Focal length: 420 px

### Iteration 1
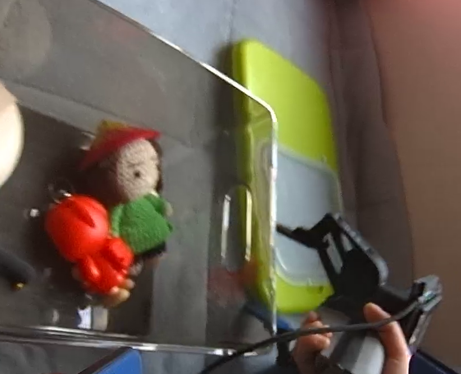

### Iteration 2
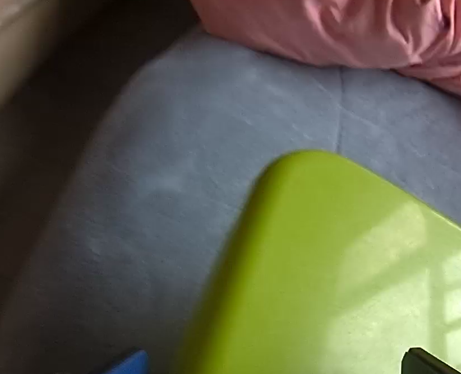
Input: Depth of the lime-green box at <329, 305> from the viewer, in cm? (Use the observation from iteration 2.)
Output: 17.2 centimeters.
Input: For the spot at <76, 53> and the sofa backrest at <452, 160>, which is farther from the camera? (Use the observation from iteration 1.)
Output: The sofa backrest at <452, 160>.
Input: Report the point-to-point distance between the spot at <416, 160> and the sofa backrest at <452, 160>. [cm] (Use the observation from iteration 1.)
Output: 6.8 centimeters.
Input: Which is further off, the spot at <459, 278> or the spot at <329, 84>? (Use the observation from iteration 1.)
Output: The spot at <329, 84>.
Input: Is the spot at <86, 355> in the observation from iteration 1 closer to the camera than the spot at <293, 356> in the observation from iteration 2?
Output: No.
